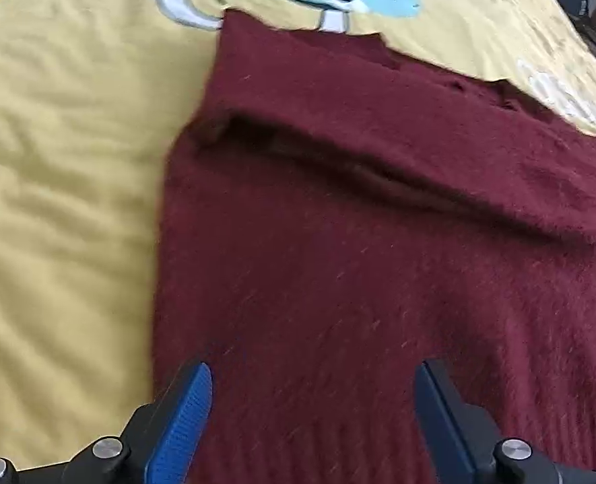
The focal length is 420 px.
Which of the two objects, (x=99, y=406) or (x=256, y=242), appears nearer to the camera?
(x=99, y=406)

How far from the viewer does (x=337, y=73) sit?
37.1 cm

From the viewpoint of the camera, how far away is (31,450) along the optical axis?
17.2 centimetres

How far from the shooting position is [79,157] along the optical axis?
286 mm

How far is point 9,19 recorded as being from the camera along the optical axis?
40.0cm

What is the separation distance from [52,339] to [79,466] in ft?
0.588

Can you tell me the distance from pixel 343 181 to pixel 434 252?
0.080m

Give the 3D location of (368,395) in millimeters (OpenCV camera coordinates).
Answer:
(39, 85, 219)

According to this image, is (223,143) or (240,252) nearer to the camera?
(240,252)

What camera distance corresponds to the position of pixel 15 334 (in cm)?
20.6

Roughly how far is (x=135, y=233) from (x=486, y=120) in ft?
1.050

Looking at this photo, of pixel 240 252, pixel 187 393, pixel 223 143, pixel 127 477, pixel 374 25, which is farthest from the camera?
pixel 374 25

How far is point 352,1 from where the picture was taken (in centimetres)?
56.3

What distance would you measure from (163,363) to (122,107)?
22.8 centimetres

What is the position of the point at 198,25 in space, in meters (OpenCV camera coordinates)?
(-0.116, -0.250, 0.428)

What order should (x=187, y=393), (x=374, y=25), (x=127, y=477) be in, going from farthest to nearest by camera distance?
1. (x=374, y=25)
2. (x=187, y=393)
3. (x=127, y=477)

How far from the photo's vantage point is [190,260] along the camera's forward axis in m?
0.250

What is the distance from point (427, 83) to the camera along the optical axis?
1.248 feet

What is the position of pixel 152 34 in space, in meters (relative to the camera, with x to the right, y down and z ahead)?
(-0.162, -0.230, 0.403)

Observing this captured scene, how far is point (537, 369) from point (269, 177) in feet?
0.752

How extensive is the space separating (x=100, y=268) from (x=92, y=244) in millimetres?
19

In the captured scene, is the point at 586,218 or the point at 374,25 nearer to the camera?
the point at 586,218

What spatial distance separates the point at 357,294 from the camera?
24.9 centimetres
